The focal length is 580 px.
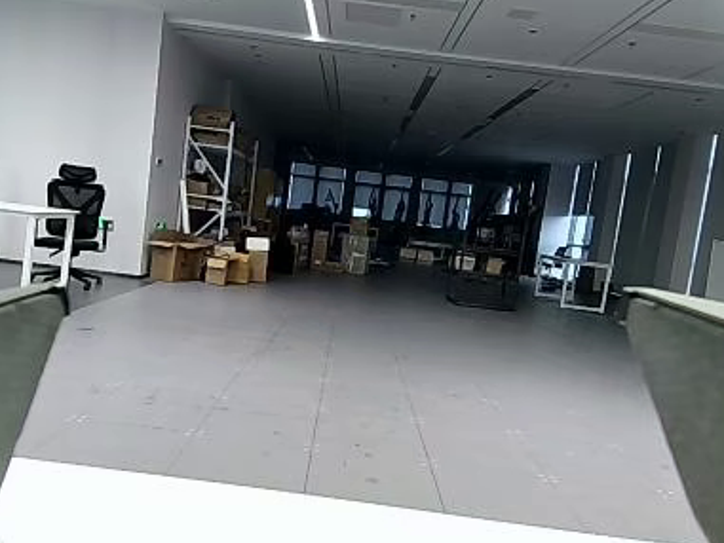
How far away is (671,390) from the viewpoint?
0.274ft

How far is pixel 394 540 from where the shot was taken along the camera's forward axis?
457mm

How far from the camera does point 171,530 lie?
431mm

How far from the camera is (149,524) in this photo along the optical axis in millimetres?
435

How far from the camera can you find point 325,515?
478 mm

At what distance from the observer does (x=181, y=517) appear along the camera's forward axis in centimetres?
44.9
